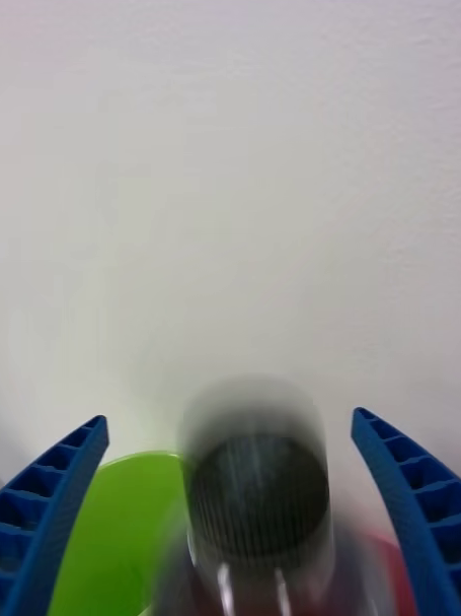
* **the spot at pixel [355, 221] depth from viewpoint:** 16.7 cm.
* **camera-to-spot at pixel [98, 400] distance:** 36.9 cm.
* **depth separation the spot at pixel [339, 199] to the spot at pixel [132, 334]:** 12.8 cm.
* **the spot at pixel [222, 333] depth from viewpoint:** 23.6 cm.
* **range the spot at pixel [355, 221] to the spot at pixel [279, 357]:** 8.5 cm.
